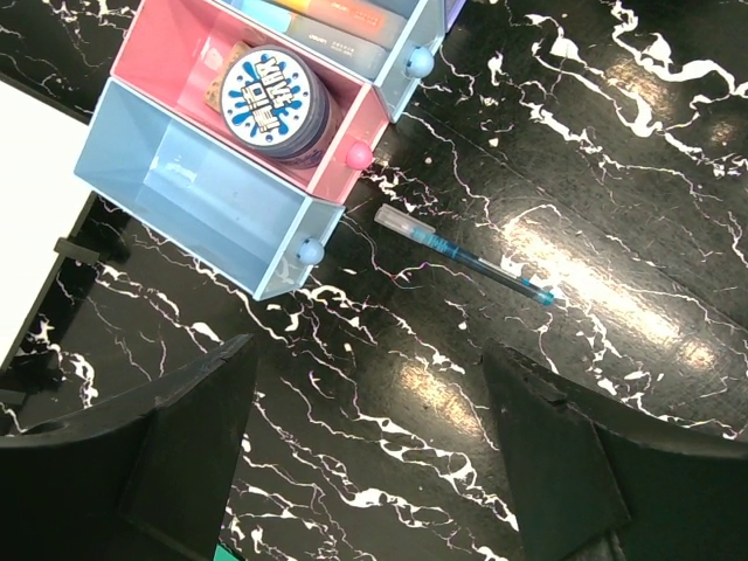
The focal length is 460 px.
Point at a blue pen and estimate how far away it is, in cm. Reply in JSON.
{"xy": [388, 216], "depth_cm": 34.0}
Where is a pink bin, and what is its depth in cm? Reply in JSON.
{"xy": [178, 43], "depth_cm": 33.8}
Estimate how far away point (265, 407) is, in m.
0.37
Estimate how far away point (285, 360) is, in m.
0.37
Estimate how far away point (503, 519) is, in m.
0.34
